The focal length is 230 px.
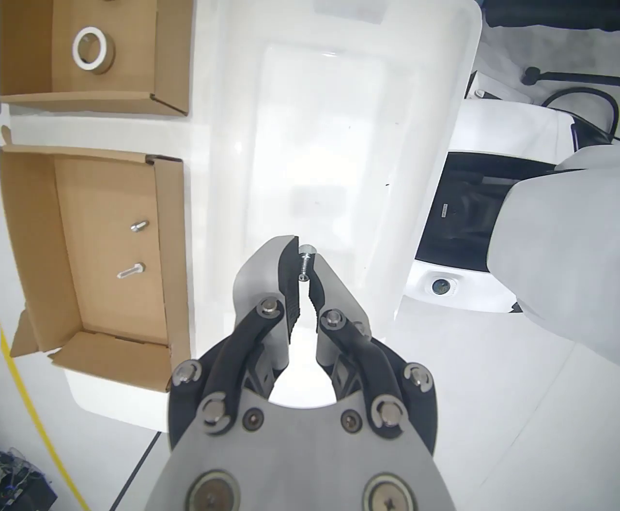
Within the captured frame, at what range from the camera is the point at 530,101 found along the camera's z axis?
2.593 feet

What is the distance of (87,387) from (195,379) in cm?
58.5

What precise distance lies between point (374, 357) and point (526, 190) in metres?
0.358

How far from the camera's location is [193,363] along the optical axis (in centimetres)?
7.6

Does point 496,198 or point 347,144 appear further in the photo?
point 496,198

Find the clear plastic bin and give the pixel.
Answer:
(338,121)

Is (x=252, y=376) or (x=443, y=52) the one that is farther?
(x=443, y=52)

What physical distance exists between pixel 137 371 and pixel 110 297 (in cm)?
12.6

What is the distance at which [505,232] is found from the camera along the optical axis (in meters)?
0.305

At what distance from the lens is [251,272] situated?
0.108 meters

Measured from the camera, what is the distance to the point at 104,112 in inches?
10.91

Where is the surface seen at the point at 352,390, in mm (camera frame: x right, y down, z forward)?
(17, 44, 76)

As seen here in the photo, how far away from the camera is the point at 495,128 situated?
1.794ft

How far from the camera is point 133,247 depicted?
33.2cm

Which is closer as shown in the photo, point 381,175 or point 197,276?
point 381,175

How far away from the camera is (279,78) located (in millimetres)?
254

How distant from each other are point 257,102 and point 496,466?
231.5cm

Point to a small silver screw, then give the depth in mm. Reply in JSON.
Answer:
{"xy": [304, 263], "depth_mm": 128}

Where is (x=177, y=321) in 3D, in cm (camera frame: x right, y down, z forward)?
(-17.5, 8.8, 31.8)
